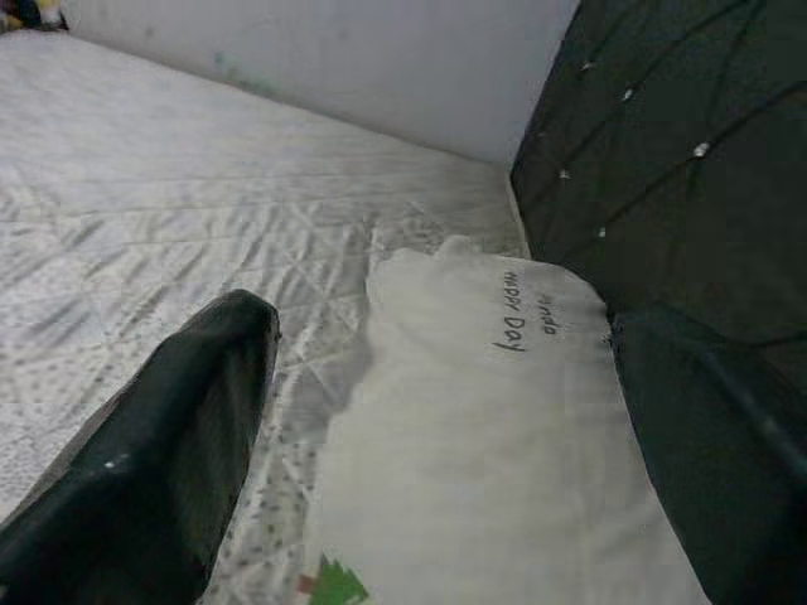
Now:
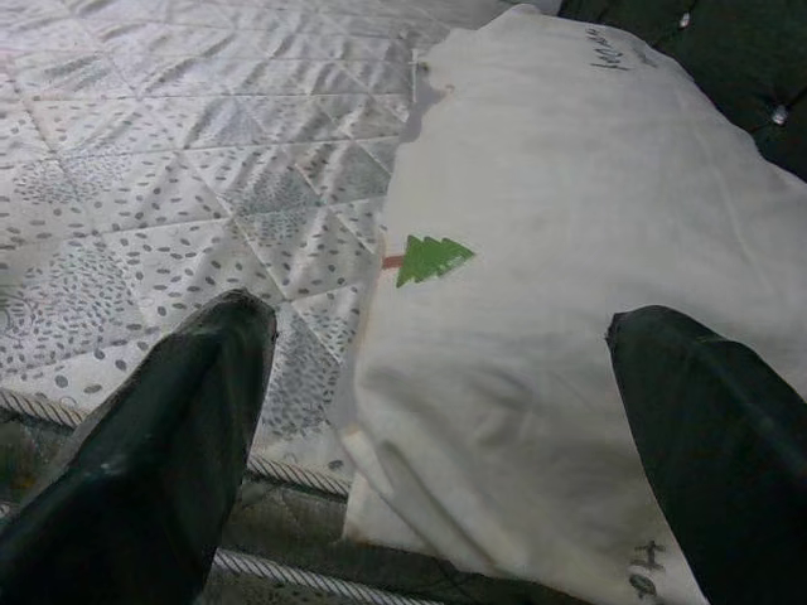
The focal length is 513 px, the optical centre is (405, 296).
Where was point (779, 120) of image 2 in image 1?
hidden
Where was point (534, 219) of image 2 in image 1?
[419, 560]
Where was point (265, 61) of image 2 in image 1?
[232, 276]
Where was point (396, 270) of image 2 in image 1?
[308, 597]
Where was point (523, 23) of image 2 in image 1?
[453, 263]
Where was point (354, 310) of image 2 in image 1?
[286, 580]
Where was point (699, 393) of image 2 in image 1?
on the gripper
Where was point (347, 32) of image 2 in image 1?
[312, 223]
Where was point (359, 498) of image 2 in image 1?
out of view
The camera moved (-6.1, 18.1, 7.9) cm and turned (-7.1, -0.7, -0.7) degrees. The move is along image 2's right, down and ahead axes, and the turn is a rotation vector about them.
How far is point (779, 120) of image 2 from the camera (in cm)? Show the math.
Same point in image 1: hidden, so can't triangulate
Estimated depth ≈ 46.7 cm
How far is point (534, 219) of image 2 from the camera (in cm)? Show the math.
Same point in image 1: (419, 560)
Lens distortion: small
Without the rotation = (419, 560) rotated by (7.1, 0.7, 0.7) degrees = (422, 484)
Parallax in y = 484 - 219 = 265 px
Pixels from centre = 484 - 296 = 188 px
Depth = (focal length × move down - pixels from centre × move ahead) / parallax = (513 × 18.1 - 188 × 7.9) / 265 = (9285.3 - 1485.2) / 265 = 7800.1 / 265 = 29.4 cm
